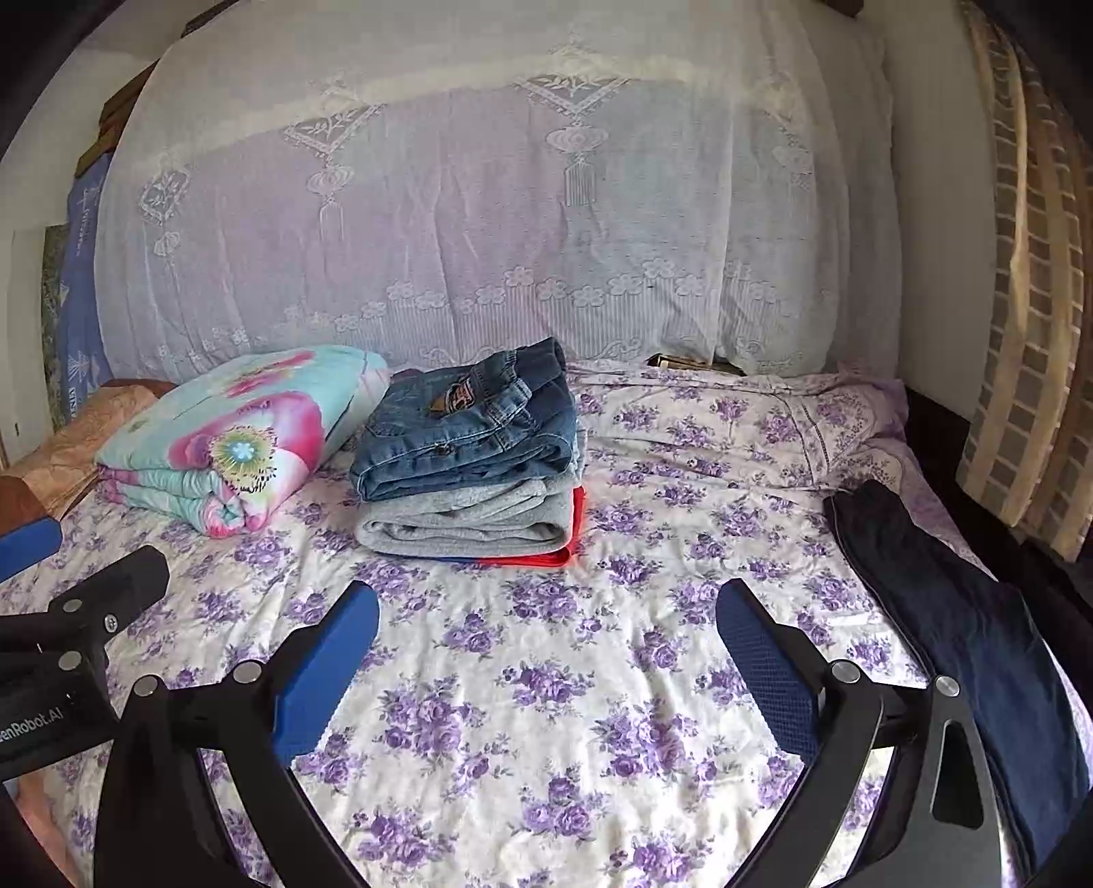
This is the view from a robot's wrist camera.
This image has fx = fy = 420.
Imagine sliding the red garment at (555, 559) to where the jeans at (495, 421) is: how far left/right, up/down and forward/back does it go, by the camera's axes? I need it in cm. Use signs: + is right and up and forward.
[-5.5, 13.7, -5.3]
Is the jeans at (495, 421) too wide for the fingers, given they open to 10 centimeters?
Yes.
